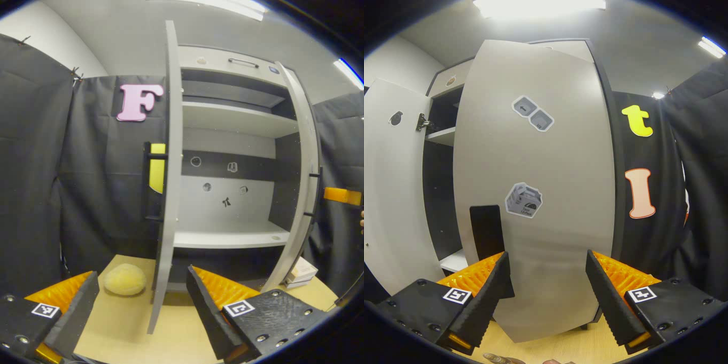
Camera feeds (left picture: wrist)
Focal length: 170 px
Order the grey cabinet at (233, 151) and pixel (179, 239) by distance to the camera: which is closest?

pixel (179, 239)

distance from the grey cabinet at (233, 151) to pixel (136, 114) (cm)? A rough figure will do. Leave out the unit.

60

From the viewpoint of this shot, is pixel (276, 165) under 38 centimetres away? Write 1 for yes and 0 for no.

0

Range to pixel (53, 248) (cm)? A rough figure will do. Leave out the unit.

69

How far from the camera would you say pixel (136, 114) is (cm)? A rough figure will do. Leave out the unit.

92

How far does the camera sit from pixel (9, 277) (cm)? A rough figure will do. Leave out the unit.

37

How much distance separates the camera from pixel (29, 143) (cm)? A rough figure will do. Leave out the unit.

57

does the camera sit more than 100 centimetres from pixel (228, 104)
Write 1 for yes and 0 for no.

0

